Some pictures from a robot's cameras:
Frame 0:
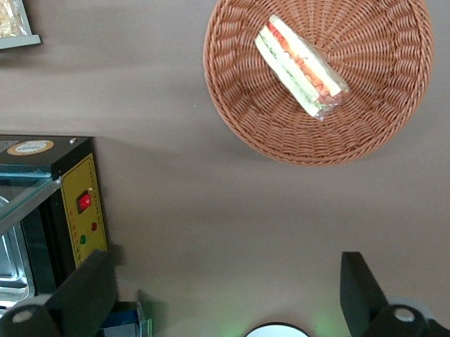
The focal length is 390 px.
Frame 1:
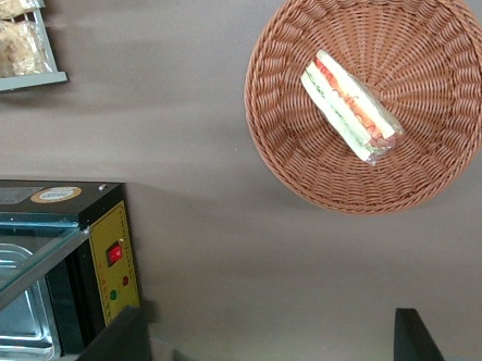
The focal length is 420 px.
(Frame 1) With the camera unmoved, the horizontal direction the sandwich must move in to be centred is left.
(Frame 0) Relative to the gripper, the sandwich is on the right.
